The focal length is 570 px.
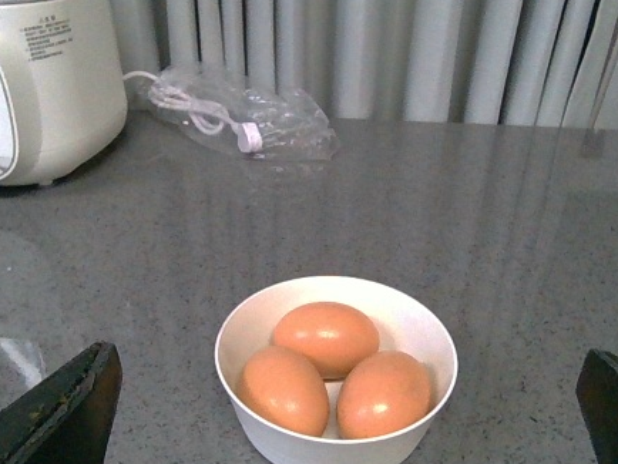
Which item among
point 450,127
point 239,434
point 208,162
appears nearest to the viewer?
point 239,434

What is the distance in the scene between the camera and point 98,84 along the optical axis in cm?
53.3

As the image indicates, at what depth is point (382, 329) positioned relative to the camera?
322mm

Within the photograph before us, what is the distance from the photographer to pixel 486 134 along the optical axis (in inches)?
27.21

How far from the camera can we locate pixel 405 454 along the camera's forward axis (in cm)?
26.8

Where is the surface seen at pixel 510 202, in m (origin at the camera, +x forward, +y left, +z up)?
(0.535, -0.188, 0.027)

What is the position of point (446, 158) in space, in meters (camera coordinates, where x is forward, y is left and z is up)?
(0.624, -0.150, 0.080)

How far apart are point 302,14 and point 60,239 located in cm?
39.2

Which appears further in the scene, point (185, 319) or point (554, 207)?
point (554, 207)

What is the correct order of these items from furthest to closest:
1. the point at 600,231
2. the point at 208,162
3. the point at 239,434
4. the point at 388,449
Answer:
1. the point at 208,162
2. the point at 600,231
3. the point at 239,434
4. the point at 388,449

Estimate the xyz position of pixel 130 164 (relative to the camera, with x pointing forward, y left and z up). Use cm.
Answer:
(58.4, 18.5, 7.0)

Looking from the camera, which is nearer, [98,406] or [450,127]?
[98,406]

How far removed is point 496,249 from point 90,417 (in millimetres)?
415

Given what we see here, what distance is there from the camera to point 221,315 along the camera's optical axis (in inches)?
14.83

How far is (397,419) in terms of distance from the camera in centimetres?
25.0

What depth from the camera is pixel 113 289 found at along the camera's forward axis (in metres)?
0.40

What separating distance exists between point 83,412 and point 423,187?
500 mm

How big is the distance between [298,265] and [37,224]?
22.7 centimetres

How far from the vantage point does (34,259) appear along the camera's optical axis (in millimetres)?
426

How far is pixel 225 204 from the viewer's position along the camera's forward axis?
1.689 feet

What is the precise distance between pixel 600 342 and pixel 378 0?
47.3 centimetres

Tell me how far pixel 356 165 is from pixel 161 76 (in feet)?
0.91

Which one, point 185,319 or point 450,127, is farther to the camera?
point 450,127
